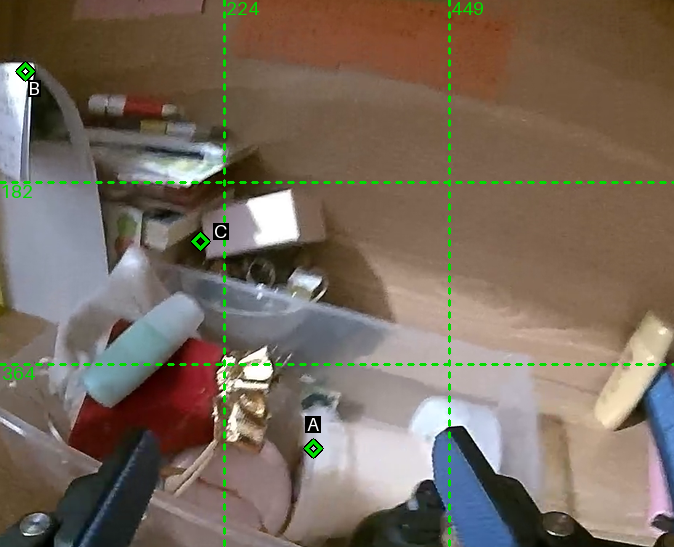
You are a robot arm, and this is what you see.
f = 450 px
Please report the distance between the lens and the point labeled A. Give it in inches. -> Roughly 6.8 inches from the viewpoint.
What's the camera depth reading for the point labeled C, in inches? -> Roughly 12.3 inches from the viewpoint.
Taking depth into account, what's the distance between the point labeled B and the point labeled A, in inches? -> 9.2 inches or so.
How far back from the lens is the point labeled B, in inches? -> The point labeled B sits about 6.9 inches away.
